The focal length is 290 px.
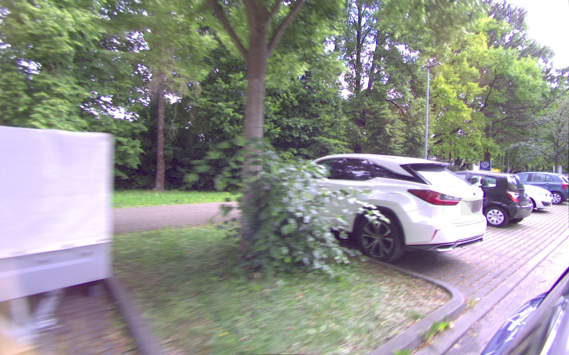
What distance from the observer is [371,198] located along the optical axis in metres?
4.66

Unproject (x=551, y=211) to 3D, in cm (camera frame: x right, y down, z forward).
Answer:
(1035, 136, 1123)

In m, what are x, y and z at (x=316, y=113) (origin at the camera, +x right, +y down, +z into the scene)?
(1.96, -3.20, 16.06)

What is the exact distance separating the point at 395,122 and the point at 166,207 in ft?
47.4

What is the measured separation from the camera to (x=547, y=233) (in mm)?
7266

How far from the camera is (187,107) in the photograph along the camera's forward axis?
15.0 meters

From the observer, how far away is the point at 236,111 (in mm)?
15480

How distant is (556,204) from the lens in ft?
44.0

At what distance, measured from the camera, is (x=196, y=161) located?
10.2 ft

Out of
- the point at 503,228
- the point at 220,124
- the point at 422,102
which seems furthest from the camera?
the point at 422,102

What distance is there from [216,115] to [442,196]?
1130 cm

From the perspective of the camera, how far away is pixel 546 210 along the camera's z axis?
1128 cm

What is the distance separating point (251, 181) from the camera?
3.65 metres

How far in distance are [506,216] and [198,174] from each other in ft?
27.5

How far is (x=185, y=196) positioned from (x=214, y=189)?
541 centimetres

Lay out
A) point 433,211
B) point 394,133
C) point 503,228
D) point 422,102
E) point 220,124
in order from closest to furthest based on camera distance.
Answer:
point 433,211
point 503,228
point 220,124
point 394,133
point 422,102

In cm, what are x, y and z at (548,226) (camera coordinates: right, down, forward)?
(751, 141, 823)

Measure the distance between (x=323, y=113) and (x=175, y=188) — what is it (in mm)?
9006

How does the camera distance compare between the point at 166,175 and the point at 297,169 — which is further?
the point at 166,175

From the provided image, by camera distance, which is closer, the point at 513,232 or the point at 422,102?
the point at 513,232

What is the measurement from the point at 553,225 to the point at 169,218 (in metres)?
10.4

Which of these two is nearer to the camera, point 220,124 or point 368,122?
point 220,124

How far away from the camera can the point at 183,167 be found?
52.5 ft
